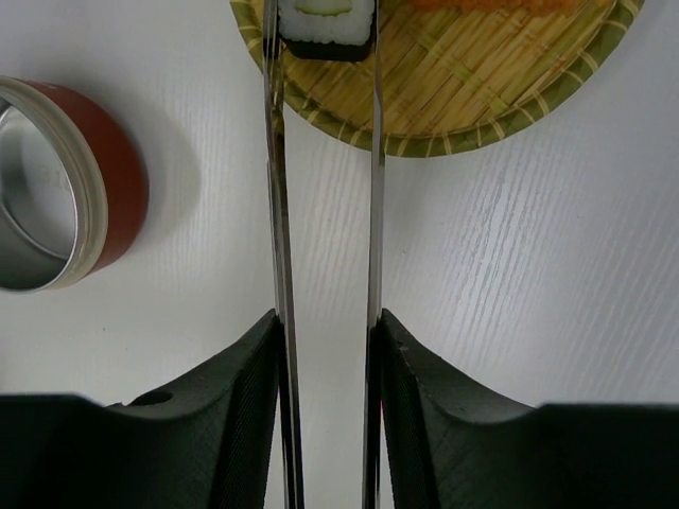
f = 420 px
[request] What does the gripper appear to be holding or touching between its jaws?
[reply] A piece of sushi
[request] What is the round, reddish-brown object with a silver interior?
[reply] It is an open, empty container resembling a tin.
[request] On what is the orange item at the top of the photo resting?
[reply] The orange item is resting on a round, woven plate.
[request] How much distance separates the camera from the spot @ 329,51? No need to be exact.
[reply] about 173mm
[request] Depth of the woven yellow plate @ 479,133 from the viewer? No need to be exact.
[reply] about 185mm
